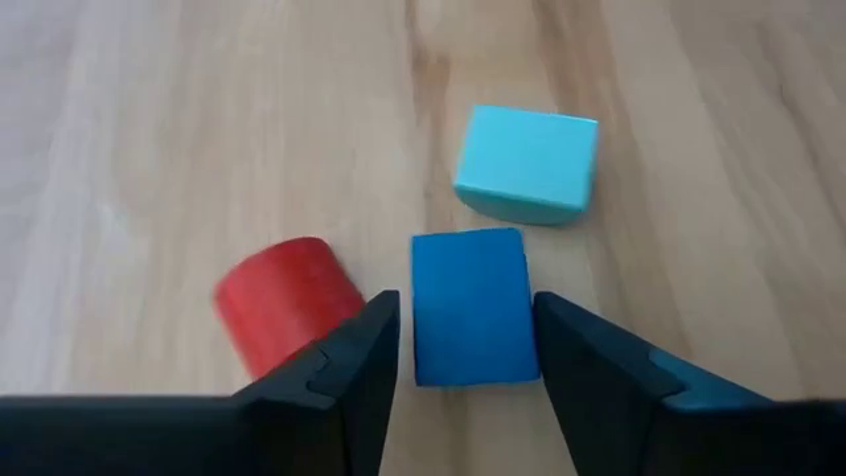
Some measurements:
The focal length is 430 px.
Suppose the fingertips of the gripper sit at the origin. Along the camera axes, x right, y down, z forward, where is the red cylinder, in millimeters? (-47, -4, 1)
